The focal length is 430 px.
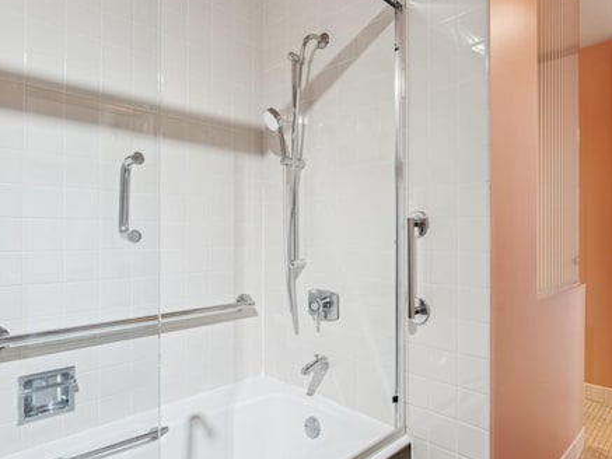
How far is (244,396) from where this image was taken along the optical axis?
1.95 metres

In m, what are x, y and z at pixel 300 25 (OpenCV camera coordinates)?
(-0.01, -0.92, 1.95)

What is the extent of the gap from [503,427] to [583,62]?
8.85 ft

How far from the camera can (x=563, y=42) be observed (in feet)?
6.80

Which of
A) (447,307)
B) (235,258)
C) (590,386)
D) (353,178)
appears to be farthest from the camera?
(590,386)

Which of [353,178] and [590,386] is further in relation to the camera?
[590,386]

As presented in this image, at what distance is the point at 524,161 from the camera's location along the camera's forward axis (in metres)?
1.49

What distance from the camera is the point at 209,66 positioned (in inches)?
77.8

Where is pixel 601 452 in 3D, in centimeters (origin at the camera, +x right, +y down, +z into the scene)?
(158, 119, 209)

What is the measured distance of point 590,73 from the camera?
2.77 metres

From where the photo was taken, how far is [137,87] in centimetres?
163

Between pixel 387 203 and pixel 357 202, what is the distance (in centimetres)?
16

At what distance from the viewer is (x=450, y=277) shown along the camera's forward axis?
1.37 meters

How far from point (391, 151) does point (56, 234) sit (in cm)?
117

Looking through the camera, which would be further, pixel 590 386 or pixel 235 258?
pixel 590 386

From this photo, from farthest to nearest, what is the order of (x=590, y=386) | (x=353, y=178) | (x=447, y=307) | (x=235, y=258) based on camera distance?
(x=590, y=386) > (x=235, y=258) > (x=353, y=178) > (x=447, y=307)

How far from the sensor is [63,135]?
154 centimetres

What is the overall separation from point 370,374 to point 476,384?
434mm

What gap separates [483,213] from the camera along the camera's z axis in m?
1.28

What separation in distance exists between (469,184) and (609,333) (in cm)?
224

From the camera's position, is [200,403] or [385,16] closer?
[385,16]

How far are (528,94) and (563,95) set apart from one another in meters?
0.78

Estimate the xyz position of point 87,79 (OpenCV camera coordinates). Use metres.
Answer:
(-0.74, -0.52, 1.59)
